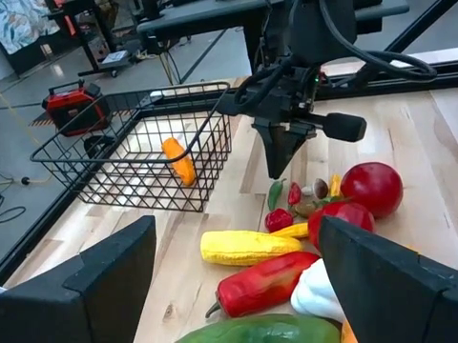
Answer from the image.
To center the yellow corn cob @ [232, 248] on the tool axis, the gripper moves 14 mm to the right and 149 mm down.
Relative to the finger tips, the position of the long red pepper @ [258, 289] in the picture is lower.
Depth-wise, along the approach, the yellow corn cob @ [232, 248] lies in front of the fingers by 213 mm.
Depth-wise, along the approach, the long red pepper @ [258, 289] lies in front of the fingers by 161 mm.
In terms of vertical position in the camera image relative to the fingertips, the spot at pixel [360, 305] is further down.
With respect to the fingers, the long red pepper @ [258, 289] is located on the right.
